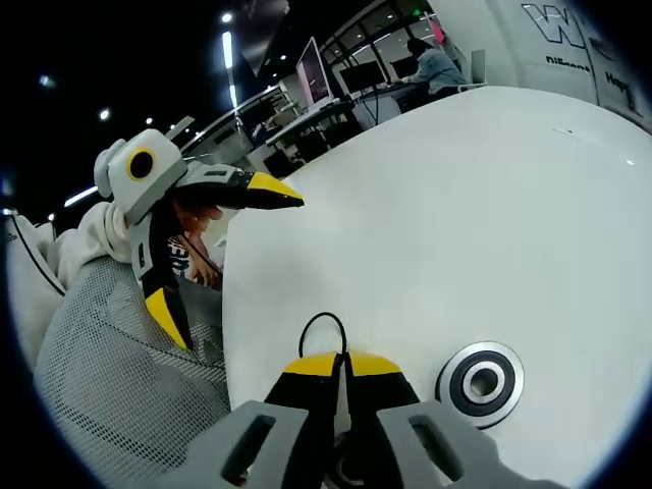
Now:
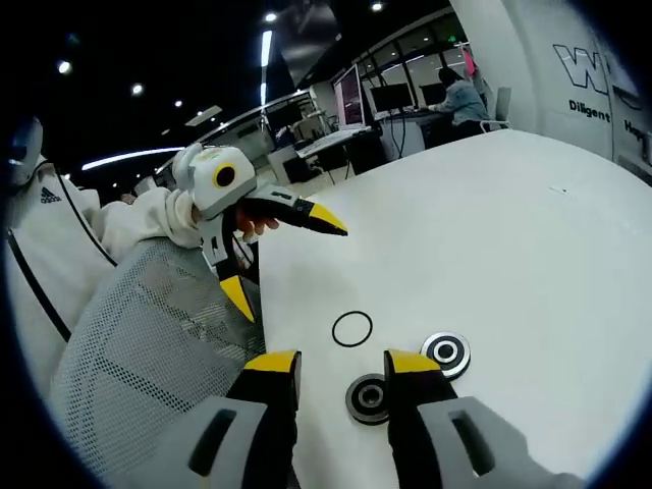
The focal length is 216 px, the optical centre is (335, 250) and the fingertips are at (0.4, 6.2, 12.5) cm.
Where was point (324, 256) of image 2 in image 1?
[290, 243]
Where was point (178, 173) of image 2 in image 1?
[97, 175]
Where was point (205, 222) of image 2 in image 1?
[133, 227]
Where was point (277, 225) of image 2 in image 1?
[221, 214]
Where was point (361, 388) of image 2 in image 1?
[341, 458]
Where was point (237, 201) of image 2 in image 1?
[166, 193]
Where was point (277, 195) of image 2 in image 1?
[212, 174]
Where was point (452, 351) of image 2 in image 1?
[497, 381]
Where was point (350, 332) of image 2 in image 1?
[320, 346]
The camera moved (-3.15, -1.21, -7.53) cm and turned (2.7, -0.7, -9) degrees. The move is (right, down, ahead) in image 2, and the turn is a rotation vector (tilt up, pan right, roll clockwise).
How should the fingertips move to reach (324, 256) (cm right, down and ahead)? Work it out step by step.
In image 1: (290, 243)
Lens distortion: small
With the camera's turn undone = (290, 243) rotated by (-2.7, 0.7, 9) degrees = (294, 246)
Disparity in x = 294 − 324 = -30 px
Pixels from centre = 294 − 335 = -41 px
Depth = (focal length × move right − pixels from centre × move ahead) ÷ disparity = (216 × (-3.15) − (-41) × (-7.53)) ÷ (-30) = (-680.4 − 308.73) ÷ (-30) = -989.13 ÷ (-30) = 33.0 cm
Right of the camera = (x − centre x) × depth ÷ focal length = (324 − 335) × 33.0 ÷ 216 = -1.7 cm
Down from the camera = (y − centre y) × depth ÷ focal length = (256 − 250) × 33.0 ÷ 216 = 0.9 cm
From the fingertips = (right, down, depth) − fingertips = (-1.7, 0.9, 33.0) − (0.4, 6.2, 12.5) = (-2.1, -5.3, 20.5) cm
Between the fingers? no
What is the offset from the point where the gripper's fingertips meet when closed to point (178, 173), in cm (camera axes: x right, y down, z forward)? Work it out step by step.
In image 1: (97, 175)
Lens distortion: too large to triangulate
Depth ≈ 16.9 cm
Right of the camera ≈ -16.2 cm
Down from the camera ≈ -7.9 cm
From the fingertips = (right, down, depth) − fingertips = (-16.2, -7.9, 16.9) − (0.4, 6.2, 12.5) = (-16.6, -14.1, 4.4) cm
Between the fingers? no
